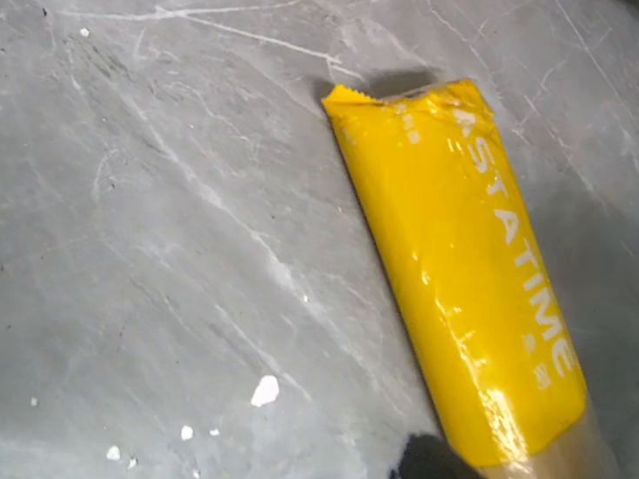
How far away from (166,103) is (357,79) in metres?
0.110

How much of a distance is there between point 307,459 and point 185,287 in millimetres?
76

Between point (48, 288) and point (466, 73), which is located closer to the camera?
point (48, 288)

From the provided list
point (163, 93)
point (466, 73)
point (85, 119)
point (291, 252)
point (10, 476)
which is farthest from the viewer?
point (466, 73)

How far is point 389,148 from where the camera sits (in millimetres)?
260

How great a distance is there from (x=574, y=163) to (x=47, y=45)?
0.338 metres

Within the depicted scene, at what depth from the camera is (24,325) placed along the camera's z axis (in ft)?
0.537

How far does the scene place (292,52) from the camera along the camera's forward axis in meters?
0.260

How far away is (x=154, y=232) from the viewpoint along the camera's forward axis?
20.0 centimetres

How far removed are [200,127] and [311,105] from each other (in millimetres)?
62

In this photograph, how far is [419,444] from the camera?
109 millimetres

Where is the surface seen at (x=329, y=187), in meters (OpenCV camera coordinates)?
(0.003, -0.021, 0.266)

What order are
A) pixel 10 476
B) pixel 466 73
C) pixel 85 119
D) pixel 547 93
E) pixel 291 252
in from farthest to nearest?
1. pixel 547 93
2. pixel 466 73
3. pixel 291 252
4. pixel 85 119
5. pixel 10 476

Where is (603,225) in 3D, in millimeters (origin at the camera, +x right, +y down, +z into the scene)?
(160, -14, 431)

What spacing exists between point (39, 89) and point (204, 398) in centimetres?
11.3

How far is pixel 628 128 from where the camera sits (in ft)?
1.581

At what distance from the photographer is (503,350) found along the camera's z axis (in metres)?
0.282

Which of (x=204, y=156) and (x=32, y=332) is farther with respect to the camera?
(x=204, y=156)

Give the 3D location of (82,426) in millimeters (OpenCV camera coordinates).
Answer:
(-71, 54, 175)

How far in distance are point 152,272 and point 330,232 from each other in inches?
3.49

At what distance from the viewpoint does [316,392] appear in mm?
246

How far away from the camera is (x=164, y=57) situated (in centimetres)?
21.0

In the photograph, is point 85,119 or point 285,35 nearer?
point 85,119
